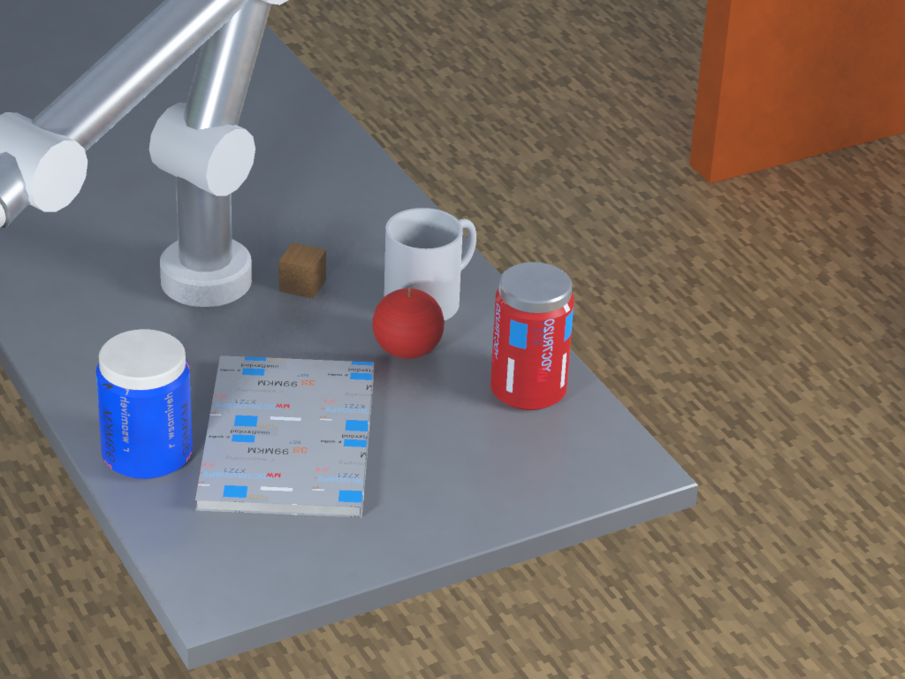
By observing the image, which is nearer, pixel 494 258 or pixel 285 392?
pixel 285 392

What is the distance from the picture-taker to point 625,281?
13.445 feet

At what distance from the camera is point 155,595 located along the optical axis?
2.185 metres

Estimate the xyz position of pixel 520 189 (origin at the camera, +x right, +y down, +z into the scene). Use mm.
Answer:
(125, -273, 4328)

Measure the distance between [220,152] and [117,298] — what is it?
0.223 metres

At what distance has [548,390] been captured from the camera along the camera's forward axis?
241.4cm

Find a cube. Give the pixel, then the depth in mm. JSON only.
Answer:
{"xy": [302, 270], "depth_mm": 2561}

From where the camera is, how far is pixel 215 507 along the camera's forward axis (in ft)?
7.490

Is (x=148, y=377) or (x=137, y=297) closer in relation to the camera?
(x=148, y=377)

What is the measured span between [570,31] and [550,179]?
57.6cm

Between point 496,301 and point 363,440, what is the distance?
0.193 m

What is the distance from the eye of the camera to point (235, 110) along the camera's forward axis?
8.092ft

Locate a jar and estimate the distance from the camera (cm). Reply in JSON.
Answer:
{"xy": [144, 404], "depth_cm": 225.9}

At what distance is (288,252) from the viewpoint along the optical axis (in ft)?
8.463

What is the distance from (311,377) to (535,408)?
0.232 meters

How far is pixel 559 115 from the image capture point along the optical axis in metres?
4.550

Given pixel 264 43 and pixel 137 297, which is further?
pixel 264 43

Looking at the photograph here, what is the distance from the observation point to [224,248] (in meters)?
2.548

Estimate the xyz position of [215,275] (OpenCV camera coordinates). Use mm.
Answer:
(-255, -69, 2547)
